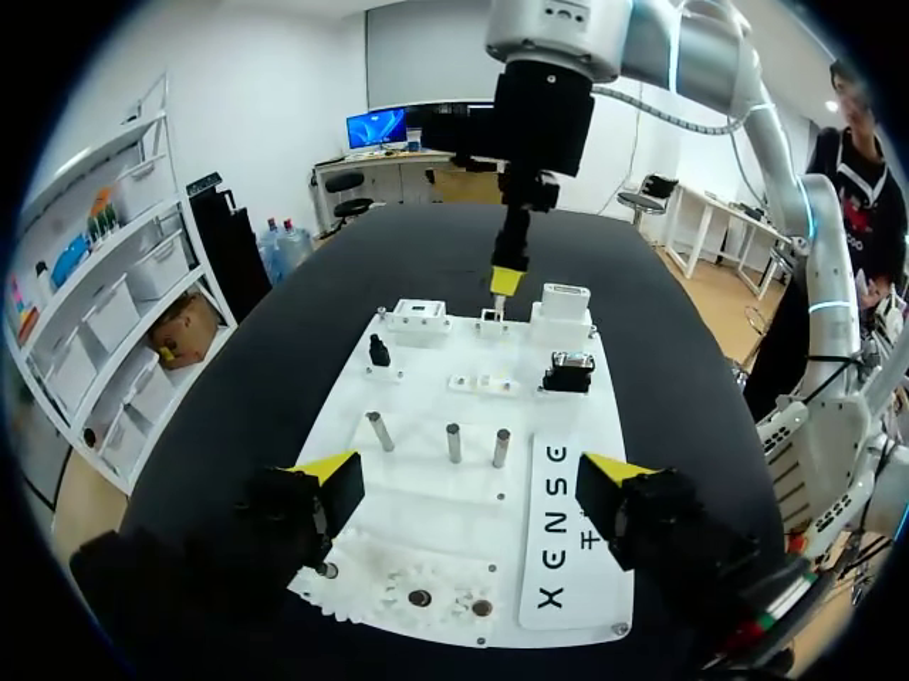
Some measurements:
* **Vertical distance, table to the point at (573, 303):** 5.2 cm.
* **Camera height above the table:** 20.2 cm.
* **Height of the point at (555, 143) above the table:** 19.6 cm.
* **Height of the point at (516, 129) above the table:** 20.3 cm.
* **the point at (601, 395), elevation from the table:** 0.0 cm.
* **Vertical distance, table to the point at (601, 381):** 0.0 cm.
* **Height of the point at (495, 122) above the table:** 20.8 cm.
